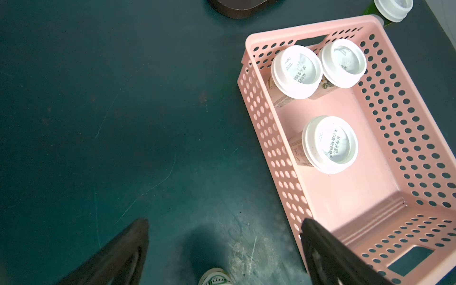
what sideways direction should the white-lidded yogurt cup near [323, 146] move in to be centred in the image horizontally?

left

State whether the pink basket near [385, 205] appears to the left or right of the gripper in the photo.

right

